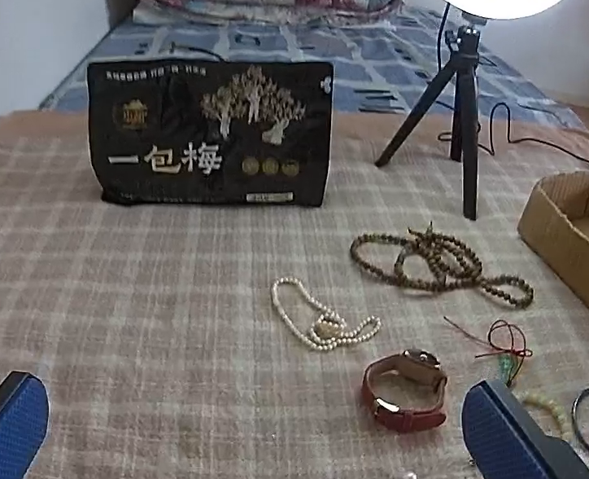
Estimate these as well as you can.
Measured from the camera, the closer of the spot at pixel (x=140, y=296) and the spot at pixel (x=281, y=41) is the spot at pixel (x=140, y=296).
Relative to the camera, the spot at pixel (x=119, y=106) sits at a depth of 17.5 inches.
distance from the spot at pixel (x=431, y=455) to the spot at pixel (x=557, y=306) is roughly 8.2 inches
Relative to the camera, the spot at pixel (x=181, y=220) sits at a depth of 18.8 inches.
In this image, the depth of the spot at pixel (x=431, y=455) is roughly 11.7 inches.
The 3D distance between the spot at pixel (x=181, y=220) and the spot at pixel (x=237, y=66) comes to 6.2 inches.
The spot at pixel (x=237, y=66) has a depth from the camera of 17.2 inches.
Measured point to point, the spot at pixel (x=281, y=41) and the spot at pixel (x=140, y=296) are 33.2 inches apart.
